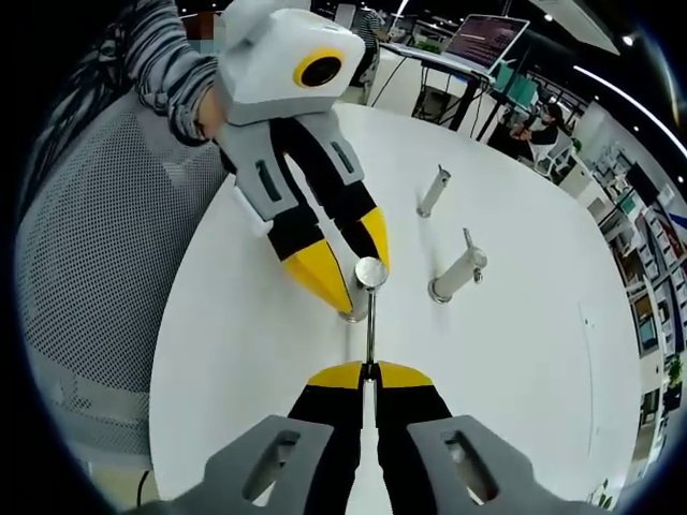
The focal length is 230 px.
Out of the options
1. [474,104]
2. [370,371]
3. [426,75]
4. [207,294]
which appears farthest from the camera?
[474,104]

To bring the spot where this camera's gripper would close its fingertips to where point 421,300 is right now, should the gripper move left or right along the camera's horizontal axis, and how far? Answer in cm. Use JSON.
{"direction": "right", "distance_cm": 5.5}

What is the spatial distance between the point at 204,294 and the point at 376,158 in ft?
0.928

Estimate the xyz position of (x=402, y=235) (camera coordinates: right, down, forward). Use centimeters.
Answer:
(4.8, -2.9, 23.8)

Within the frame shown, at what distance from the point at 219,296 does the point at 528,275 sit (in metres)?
0.368

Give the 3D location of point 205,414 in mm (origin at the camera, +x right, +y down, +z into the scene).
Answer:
(-115, 115, 114)

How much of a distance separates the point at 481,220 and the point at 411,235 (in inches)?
5.13

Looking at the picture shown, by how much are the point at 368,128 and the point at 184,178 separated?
0.316 m

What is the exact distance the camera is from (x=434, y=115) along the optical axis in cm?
202.3

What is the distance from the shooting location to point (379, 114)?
0.416m

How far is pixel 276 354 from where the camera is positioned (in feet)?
0.505

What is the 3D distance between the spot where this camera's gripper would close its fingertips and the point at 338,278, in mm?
55

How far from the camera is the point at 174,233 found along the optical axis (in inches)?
7.71

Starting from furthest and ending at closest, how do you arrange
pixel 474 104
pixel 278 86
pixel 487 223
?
pixel 474 104 > pixel 487 223 > pixel 278 86

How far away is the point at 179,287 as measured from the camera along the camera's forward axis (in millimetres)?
161

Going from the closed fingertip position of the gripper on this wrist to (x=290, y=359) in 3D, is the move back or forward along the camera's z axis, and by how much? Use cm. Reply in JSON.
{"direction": "forward", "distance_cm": 2.8}

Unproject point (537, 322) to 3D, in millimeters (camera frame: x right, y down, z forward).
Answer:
(229, 76, 215)

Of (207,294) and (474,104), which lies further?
(474,104)

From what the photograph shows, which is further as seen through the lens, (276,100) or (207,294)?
(207,294)

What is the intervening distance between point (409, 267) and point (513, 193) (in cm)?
33.7

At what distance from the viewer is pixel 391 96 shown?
1.522m

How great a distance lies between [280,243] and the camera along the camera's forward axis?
0.114m

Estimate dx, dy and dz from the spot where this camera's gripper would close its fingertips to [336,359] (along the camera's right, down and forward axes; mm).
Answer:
(-20, 12, 36)

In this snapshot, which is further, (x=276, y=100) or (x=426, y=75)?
(x=426, y=75)

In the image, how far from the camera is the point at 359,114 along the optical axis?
39.5cm

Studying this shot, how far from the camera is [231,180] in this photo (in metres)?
0.238

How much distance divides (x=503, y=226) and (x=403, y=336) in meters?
0.247
